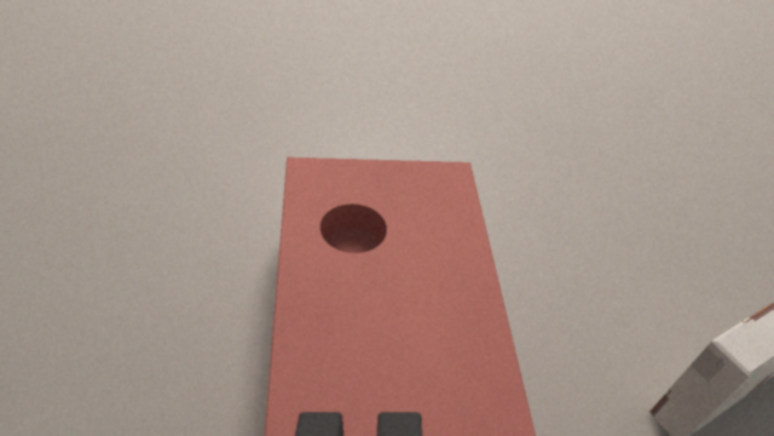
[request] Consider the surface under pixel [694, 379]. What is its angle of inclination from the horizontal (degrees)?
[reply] 90 degrees
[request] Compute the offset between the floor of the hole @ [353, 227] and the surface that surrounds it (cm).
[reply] 1.3 cm
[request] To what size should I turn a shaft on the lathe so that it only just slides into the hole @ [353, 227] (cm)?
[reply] 2.3 cm
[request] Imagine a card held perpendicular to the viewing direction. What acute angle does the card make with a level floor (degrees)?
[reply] 44 degrees
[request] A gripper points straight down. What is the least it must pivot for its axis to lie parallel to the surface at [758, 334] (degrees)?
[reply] 90 degrees
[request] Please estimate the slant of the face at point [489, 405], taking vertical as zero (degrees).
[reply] 90 degrees
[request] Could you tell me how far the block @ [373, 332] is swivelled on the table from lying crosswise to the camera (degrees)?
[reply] 86 degrees
